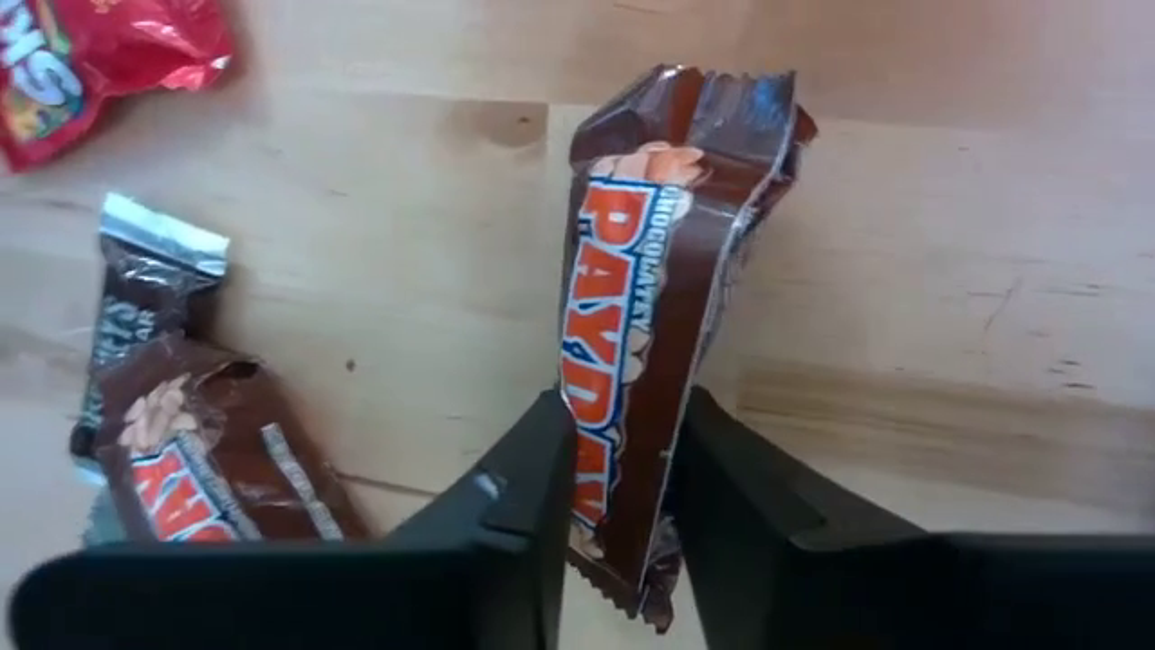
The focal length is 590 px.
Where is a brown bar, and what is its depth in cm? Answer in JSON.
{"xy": [632, 307], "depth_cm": 8.6}
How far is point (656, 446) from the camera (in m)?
0.087
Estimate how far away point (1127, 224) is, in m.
0.094
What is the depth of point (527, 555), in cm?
5.7
